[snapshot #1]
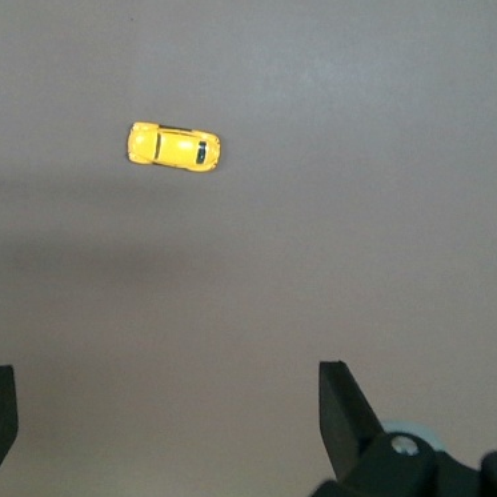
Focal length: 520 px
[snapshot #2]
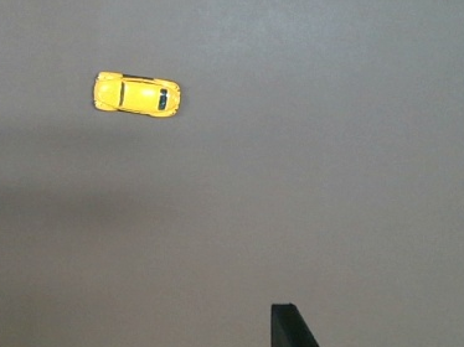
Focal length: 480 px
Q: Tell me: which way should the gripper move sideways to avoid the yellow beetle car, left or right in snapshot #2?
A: Right
